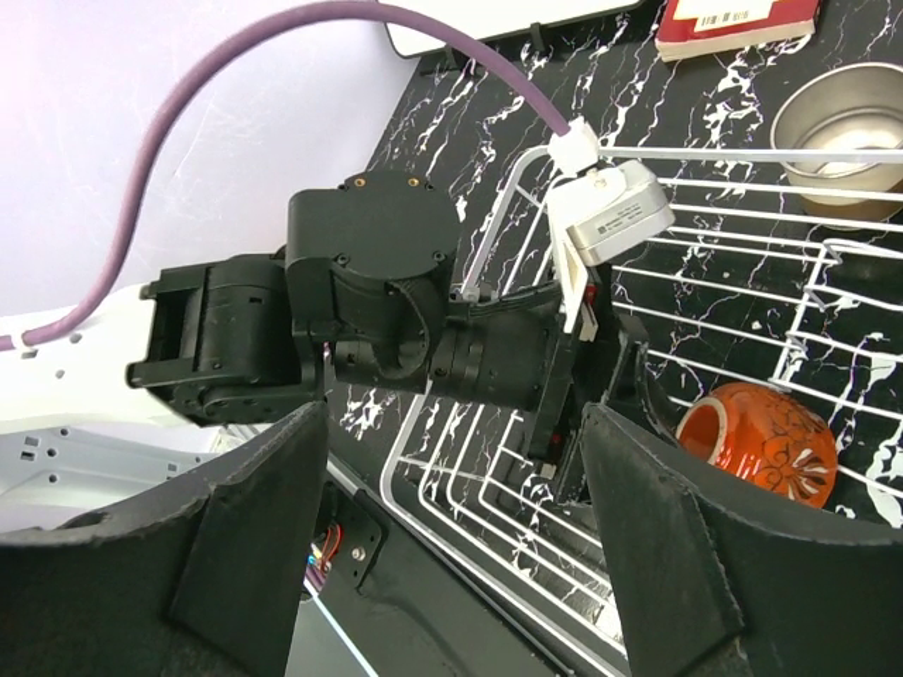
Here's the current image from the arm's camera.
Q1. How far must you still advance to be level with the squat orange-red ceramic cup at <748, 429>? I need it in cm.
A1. 6.8 cm

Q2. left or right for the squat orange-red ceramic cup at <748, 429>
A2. right

